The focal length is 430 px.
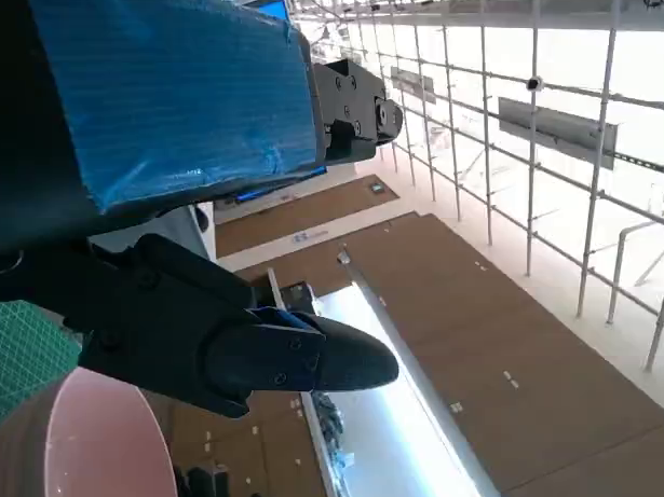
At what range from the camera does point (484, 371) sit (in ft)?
7.701

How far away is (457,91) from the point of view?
3.947 m

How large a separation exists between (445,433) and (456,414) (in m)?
0.112

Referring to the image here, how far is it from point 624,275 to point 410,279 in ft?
4.588

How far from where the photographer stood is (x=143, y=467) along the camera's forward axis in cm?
37.2

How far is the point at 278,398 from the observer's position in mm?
2463

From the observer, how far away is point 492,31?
327.9 cm

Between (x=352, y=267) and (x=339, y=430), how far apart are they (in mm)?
1355

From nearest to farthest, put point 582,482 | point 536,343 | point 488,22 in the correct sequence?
point 582,482 < point 536,343 < point 488,22

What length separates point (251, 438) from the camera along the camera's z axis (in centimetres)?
225.8

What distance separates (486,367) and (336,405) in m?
0.889

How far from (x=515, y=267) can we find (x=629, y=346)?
36.81 inches

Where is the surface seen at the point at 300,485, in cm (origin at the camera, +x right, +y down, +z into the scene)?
(-15.0, 113.7, 199.4)

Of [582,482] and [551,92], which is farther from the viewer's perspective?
[551,92]

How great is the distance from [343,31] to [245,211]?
95.52 inches

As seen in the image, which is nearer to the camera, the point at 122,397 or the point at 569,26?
the point at 122,397

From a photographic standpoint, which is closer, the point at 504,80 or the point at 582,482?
the point at 582,482

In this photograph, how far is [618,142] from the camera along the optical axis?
101.29 inches

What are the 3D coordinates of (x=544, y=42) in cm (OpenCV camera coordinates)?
(143.0, -138.7, 285.9)

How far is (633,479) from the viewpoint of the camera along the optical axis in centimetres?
176.2

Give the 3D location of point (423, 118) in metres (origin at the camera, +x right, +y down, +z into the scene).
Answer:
(0.986, -1.405, 4.580)

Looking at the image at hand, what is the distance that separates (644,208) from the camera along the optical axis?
2.536 meters

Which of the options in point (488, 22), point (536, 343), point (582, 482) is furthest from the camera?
point (488, 22)
